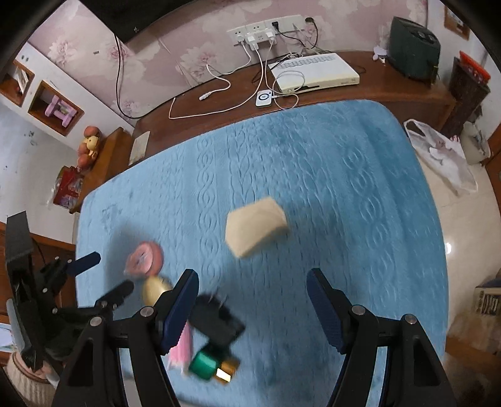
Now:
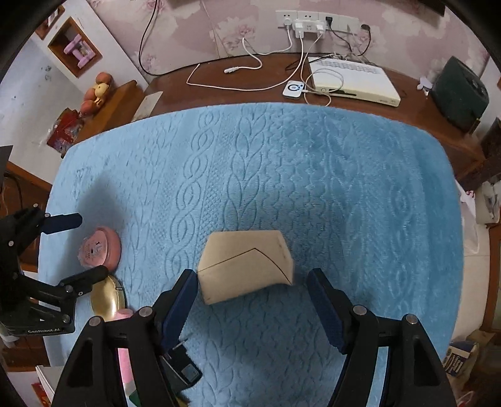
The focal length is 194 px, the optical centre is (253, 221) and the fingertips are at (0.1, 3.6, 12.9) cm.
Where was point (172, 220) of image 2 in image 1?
[199, 217]
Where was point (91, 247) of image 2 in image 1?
[137, 259]
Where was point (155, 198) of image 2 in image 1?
[182, 207]
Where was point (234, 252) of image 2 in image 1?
[246, 220]
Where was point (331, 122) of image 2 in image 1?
[289, 120]
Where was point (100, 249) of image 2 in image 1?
[147, 257]
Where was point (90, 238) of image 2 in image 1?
[134, 252]
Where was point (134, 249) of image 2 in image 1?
[173, 248]
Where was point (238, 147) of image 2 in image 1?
[231, 157]
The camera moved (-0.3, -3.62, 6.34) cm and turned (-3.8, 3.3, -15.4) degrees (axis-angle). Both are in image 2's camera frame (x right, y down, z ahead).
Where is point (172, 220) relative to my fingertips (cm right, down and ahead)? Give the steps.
In image 1: (199, 217)
Lens distortion: small
Without the rotation = (199, 217) rotated by (3.8, -3.3, 15.4) degrees = (191, 188)
Disparity in y = 188 - 220 = -32 px
Pixels from centre = 188 - 221 = -33 px
Depth = (focal length × move down - pixels from centre × move ahead) / disparity = (194 × (-3.62) - (-33) × 6.34) / (-32) = (-702.28 - (-209.22)) / (-32) = -493.06 / (-32) = 15.4 cm
Right of the camera ≈ -6.9 cm
Down from the camera ≈ 0.0 cm
From the fingertips = (right, down, depth) - fingertips = (-6.9, 0.0, 15.4) - (0.1, 3.6, 12.9) = (-7.0, -3.6, 2.5) cm
Between the fingers? no
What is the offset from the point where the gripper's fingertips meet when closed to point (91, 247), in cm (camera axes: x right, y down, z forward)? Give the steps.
In image 1: (137, 259)
Lens distortion: too large to triangulate
Depth by eye ≈ 14.8 cm
Right of the camera ≈ -17.0 cm
Down from the camera ≈ 2.8 cm
From the fingertips = (right, down, depth) - fingertips = (-17.0, 2.8, 14.8) - (0.1, 3.6, 12.9) = (-17.1, -0.8, 1.9) cm
Between the fingers? no
